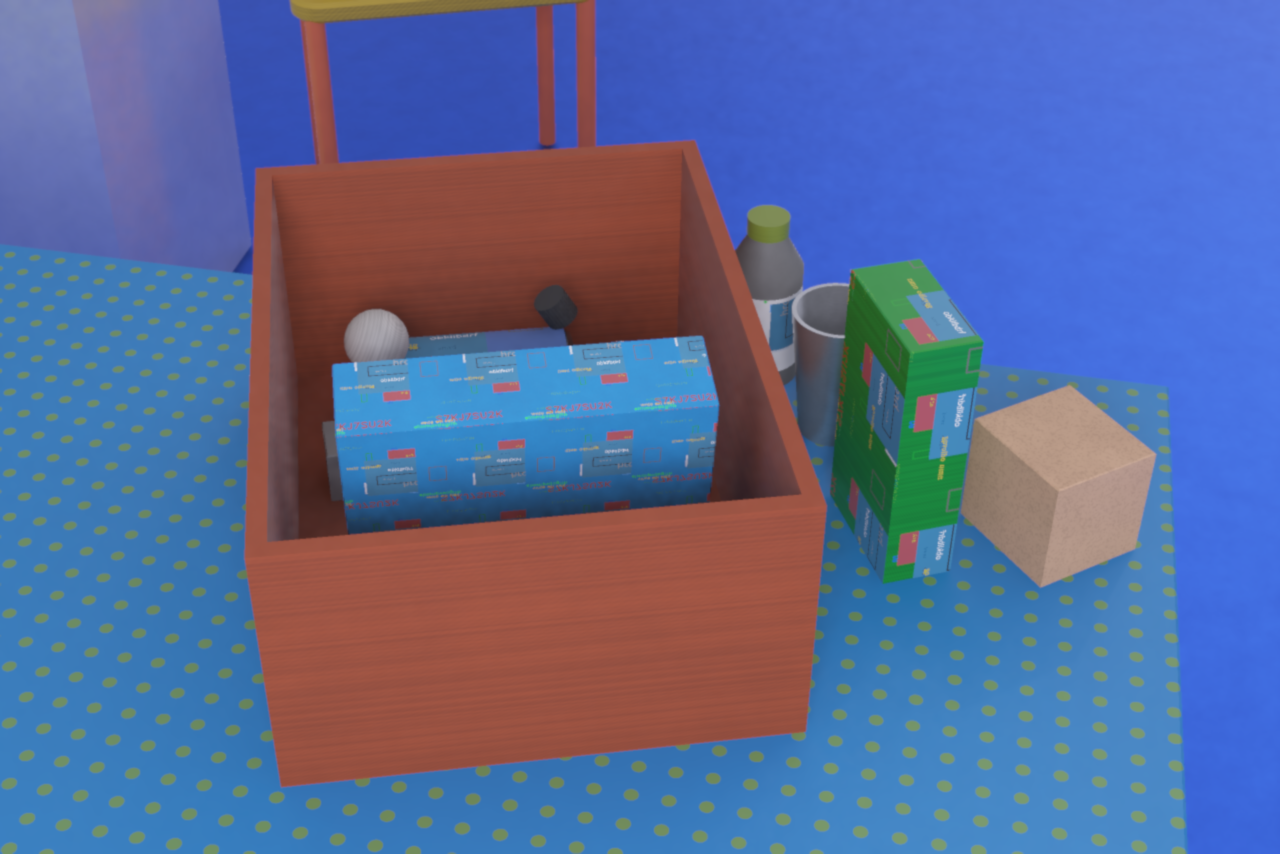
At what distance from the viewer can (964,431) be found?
3.654 feet

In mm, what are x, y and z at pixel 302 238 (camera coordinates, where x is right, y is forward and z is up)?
(-232, 1271, 129)

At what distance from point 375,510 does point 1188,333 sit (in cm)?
192.1

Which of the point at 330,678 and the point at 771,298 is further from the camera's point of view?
the point at 771,298

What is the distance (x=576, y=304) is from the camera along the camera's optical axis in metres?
1.338

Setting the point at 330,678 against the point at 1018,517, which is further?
the point at 1018,517

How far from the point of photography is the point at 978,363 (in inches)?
42.69

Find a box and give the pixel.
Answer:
(524,433)

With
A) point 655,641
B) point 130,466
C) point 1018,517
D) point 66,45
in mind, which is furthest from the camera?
point 66,45

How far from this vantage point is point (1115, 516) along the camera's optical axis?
1170 millimetres

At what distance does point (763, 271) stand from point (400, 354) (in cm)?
25.7

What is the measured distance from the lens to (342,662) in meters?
0.985

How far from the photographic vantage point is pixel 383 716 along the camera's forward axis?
3.325 feet

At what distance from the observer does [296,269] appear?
1.285 m

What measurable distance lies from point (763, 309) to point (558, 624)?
0.381 metres

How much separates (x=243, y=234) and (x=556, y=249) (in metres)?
1.651

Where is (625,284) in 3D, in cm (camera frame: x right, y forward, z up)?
(-1.0, 133.4, 10.3)

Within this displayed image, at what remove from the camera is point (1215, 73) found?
3.404 meters
